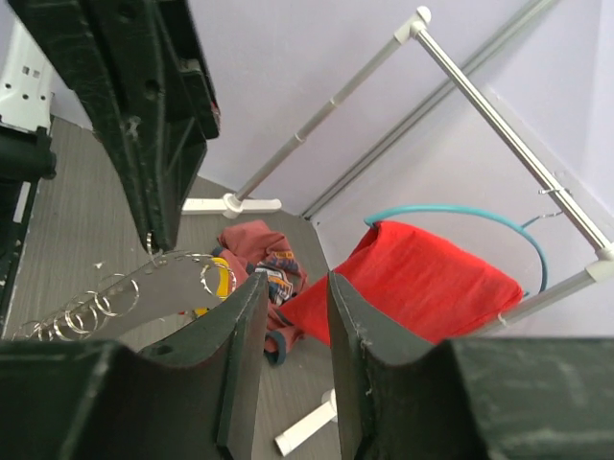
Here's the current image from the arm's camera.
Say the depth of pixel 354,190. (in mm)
Approx. 1104 millimeters
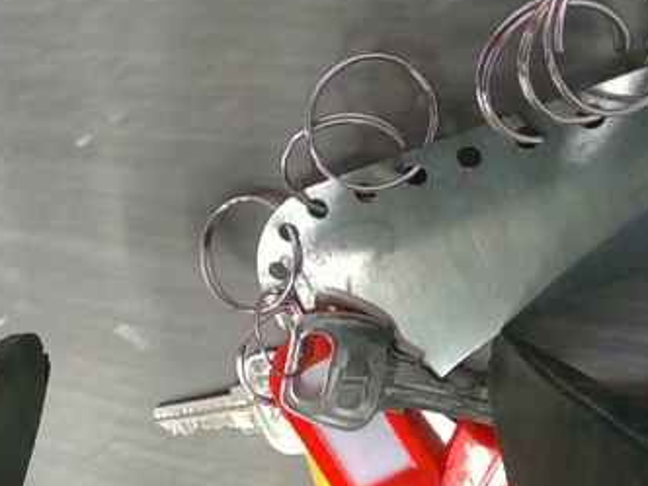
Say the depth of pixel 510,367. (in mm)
Approx. 137 millimeters
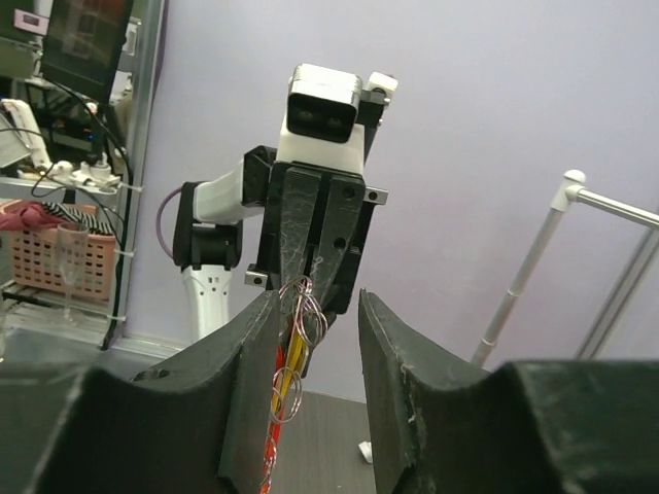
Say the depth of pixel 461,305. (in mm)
Approx. 870 millimeters
